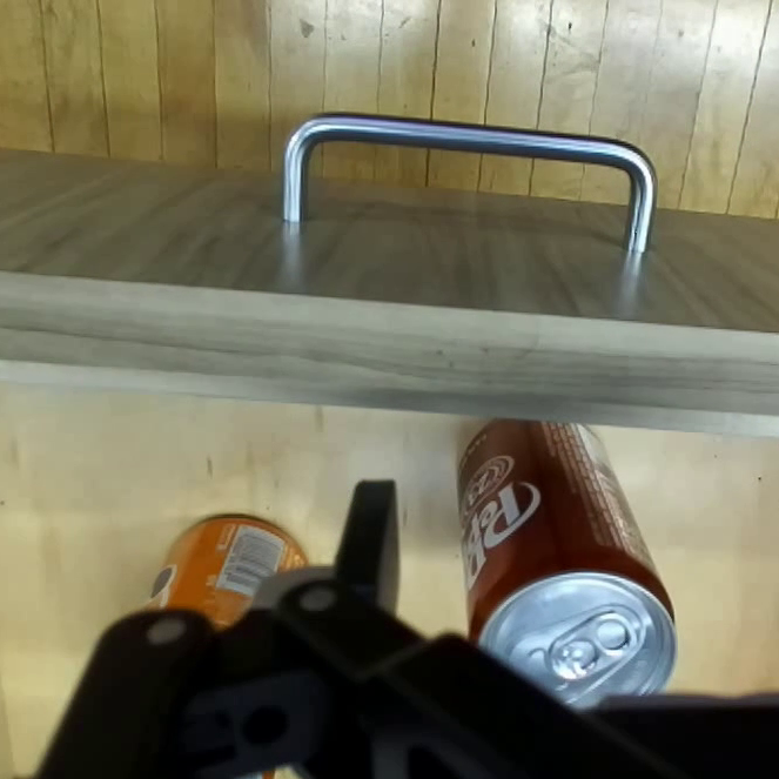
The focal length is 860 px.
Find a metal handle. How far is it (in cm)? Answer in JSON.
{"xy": [331, 127], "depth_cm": 23.7}
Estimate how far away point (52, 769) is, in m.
0.087
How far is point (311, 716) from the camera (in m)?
0.117
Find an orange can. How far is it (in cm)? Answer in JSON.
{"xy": [237, 548], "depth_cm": 31.1}
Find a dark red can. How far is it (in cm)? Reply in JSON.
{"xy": [571, 609], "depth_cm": 22.5}
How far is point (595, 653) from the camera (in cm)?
23.0
